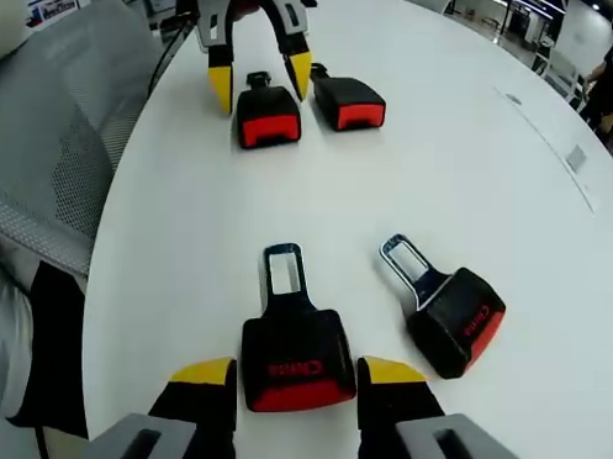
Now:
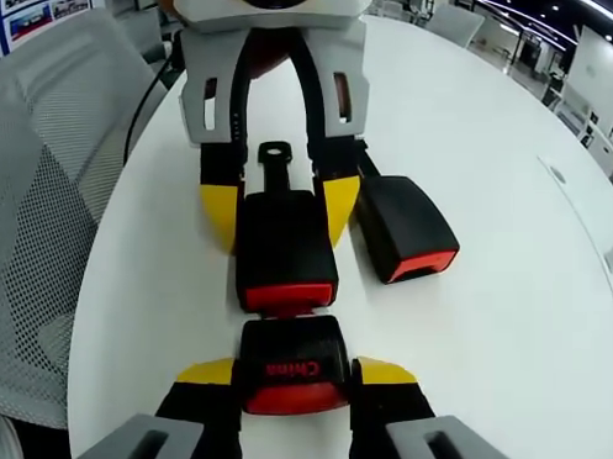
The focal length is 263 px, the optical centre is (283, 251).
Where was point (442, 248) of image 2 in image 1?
[371, 101]
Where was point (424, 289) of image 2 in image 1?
[366, 137]
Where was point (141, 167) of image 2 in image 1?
[158, 100]
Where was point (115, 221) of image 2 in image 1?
[143, 129]
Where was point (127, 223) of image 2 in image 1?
[153, 128]
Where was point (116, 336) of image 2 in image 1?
[146, 182]
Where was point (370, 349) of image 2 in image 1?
[327, 164]
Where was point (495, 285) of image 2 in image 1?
[432, 143]
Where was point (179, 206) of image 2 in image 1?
[191, 112]
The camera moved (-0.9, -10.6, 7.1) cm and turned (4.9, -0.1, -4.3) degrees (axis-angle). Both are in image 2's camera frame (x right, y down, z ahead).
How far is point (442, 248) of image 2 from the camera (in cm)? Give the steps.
Match in image 1: (371, 101)
Lens distortion: too large to triangulate
Depth by eye: about 13.5 cm
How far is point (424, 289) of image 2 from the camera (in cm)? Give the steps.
Match in image 1: (366, 137)
Lens distortion: too large to triangulate
Depth by eye: about 15.7 cm
